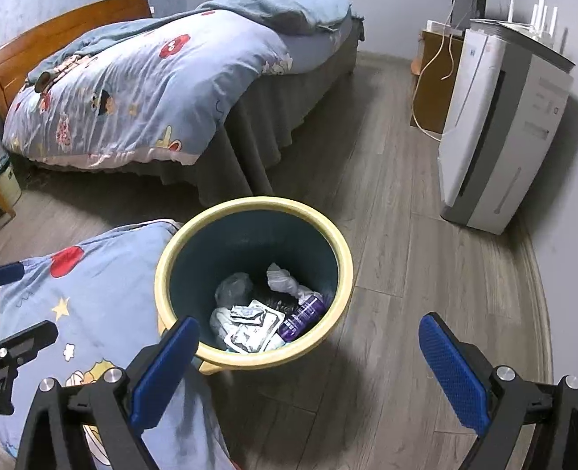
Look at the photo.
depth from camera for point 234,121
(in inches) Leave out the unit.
20.1
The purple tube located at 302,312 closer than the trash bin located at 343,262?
nope
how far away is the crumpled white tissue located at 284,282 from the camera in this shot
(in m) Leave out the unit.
0.477
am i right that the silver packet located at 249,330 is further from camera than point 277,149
nope
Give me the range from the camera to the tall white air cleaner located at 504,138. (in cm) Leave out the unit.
49.3
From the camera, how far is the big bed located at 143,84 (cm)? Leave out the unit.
48.2
